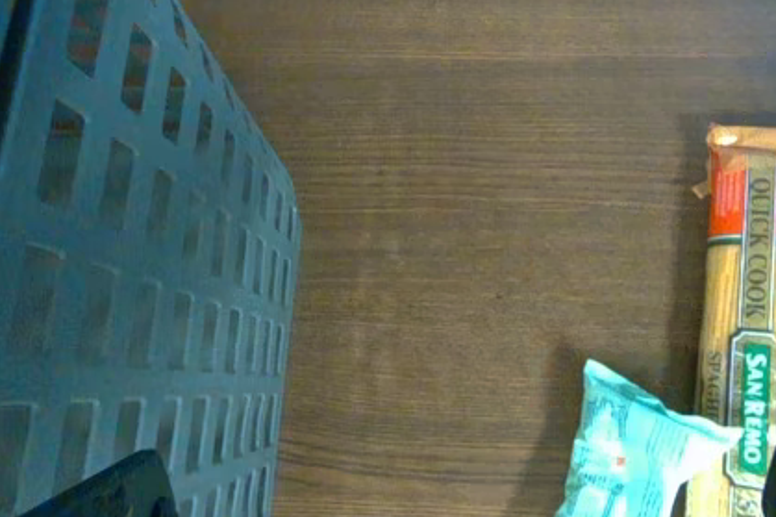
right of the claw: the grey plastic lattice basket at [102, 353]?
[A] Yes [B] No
B
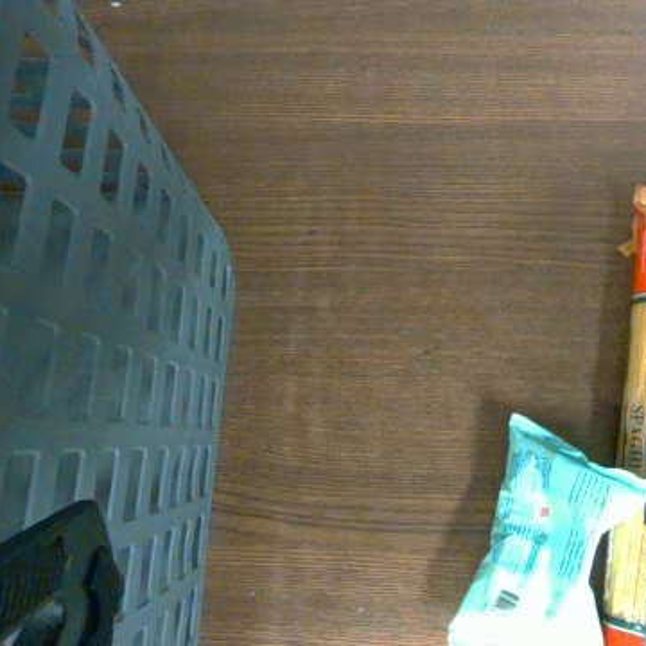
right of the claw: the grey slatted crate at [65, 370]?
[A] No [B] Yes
A
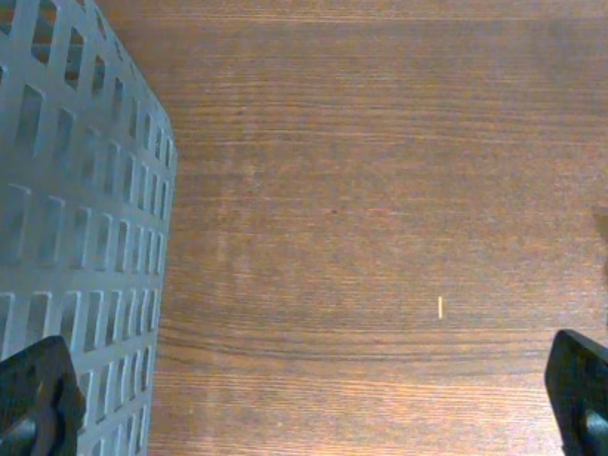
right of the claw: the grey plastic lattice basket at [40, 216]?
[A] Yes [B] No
B
